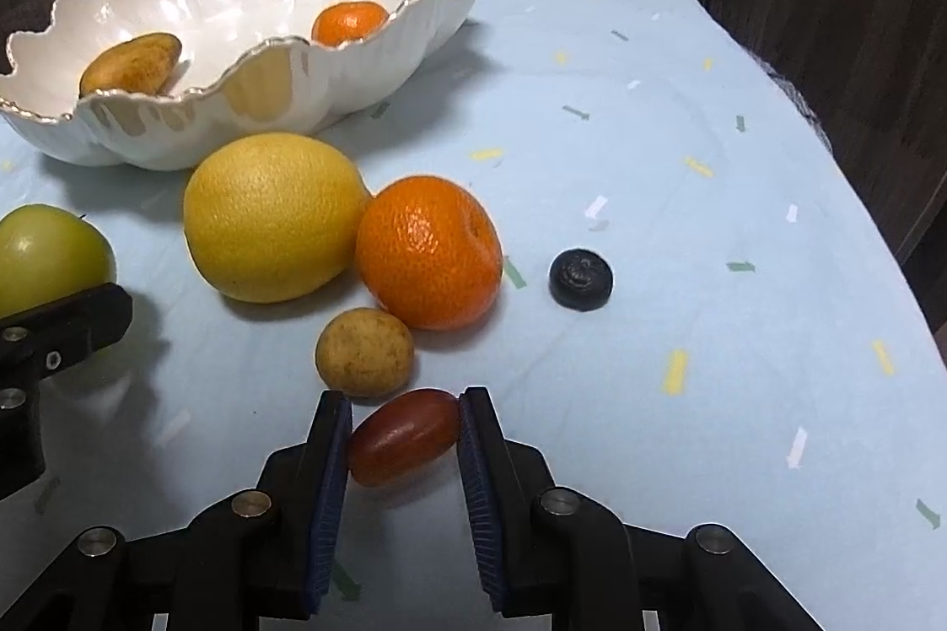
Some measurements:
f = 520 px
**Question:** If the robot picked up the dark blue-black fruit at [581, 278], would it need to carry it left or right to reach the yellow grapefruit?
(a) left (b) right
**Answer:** a

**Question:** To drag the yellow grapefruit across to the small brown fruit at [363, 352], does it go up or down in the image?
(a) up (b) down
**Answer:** b

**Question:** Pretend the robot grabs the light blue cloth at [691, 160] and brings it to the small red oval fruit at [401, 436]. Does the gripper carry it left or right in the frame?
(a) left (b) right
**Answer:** a

